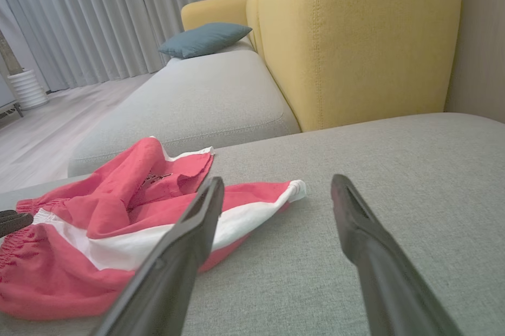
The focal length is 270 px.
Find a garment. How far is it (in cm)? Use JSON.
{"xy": [55, 275], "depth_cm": 21.0}
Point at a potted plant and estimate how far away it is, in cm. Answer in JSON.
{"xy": [19, 77], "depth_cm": 256.7}
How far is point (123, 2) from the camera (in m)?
3.028
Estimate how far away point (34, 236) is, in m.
0.224
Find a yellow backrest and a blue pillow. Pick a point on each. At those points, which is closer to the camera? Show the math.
Yellow backrest: pixel (353, 11), depth ≈ 45.3 cm
Blue pillow: pixel (214, 37), depth ≈ 156.0 cm
Compare the depths: 45.3 < 156.0
Answer: yellow backrest
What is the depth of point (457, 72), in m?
0.539
